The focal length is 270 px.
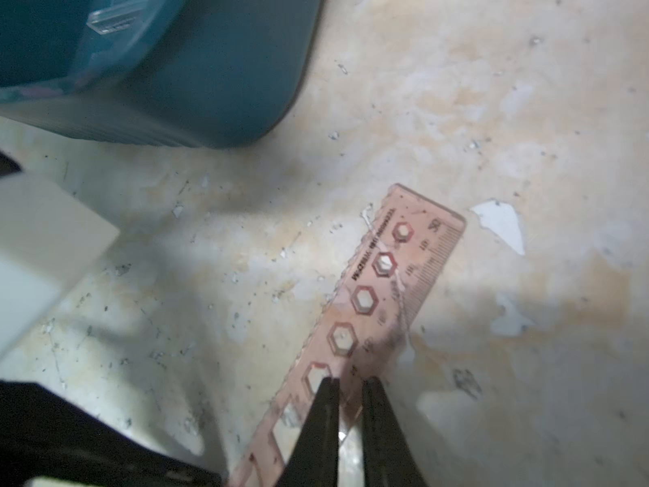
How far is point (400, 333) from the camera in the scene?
9.7 cm

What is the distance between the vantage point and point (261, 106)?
0.415 feet

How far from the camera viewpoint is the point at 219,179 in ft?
0.484

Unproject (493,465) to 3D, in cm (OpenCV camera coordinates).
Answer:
(5.2, 6.3, 8.1)

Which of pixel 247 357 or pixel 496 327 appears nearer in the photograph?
pixel 496 327

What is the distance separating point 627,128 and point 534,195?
1.23 inches

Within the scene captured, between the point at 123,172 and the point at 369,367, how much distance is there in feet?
0.631

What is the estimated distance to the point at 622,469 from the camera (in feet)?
0.224

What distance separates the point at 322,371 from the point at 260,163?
9.3cm

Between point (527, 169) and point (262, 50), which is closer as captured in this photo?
point (527, 169)

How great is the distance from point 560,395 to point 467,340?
2.8cm

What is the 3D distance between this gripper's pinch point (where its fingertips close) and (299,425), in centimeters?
2.9

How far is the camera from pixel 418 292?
3.79 inches

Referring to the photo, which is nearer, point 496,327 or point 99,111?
point 496,327

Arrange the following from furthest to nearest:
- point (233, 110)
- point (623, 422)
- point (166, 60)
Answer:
point (233, 110) > point (166, 60) > point (623, 422)

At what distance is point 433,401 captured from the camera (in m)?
0.090

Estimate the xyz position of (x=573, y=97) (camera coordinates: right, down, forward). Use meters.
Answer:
(0.083, -0.045, 0.083)

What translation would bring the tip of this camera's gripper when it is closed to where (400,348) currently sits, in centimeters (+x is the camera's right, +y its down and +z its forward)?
(1.9, -1.4, 0.1)

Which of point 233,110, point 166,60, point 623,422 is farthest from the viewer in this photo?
point 233,110

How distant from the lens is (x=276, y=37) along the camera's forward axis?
0.116 meters

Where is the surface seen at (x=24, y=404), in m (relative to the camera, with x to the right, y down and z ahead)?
(-0.086, 0.043, 0.088)

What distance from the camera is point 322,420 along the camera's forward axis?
0.244 feet

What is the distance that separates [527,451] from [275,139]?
0.146 meters

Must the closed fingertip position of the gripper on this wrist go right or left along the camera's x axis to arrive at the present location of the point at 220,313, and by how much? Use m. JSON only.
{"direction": "left", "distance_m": 0.057}

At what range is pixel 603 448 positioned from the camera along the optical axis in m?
0.070

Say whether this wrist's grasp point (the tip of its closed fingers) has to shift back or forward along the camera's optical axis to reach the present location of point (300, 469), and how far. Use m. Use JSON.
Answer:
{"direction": "back", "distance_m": 0.035}

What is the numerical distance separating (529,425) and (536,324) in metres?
0.028
